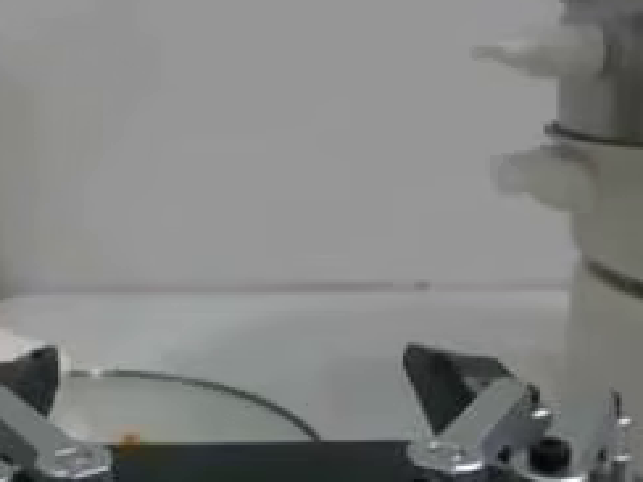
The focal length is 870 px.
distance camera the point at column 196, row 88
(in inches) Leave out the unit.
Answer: 29.3
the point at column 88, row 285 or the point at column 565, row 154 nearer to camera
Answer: point at column 565, row 154
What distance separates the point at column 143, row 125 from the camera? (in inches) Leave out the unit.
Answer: 29.7
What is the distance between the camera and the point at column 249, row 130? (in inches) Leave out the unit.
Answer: 29.4
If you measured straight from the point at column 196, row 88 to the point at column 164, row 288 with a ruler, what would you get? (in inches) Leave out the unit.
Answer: 7.2
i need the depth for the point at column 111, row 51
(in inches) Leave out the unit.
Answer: 29.2
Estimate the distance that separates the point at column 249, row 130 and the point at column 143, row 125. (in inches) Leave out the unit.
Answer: 3.8
